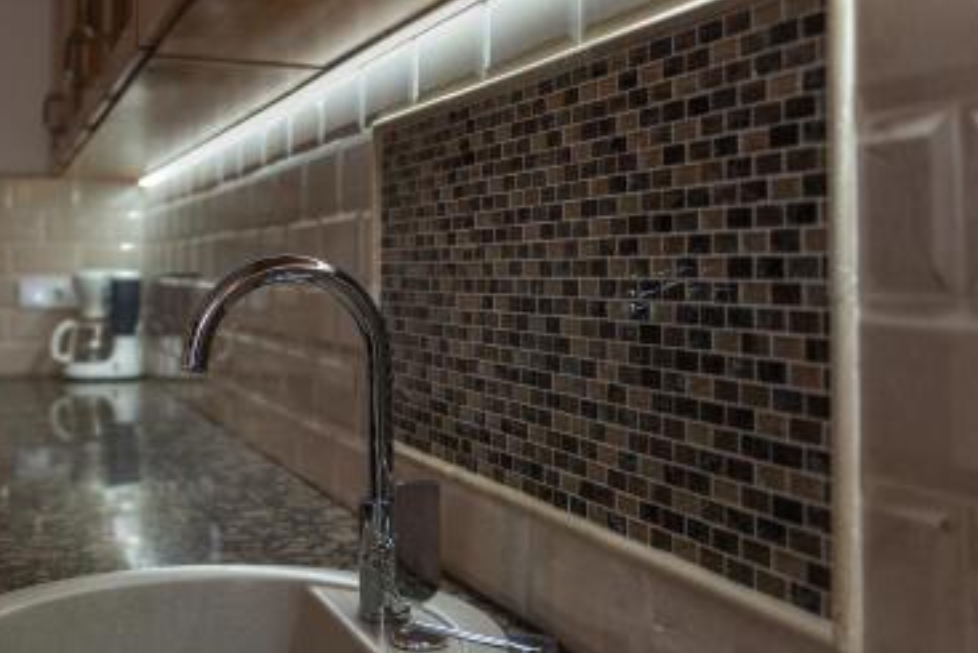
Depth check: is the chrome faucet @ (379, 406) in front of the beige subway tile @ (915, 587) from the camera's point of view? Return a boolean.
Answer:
false
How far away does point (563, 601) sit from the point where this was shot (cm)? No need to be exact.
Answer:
about 126 cm
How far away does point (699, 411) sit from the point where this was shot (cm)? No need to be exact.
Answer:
about 110 cm
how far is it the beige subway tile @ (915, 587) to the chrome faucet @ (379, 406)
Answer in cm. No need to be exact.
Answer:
about 49 cm
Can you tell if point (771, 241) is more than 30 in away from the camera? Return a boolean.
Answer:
true
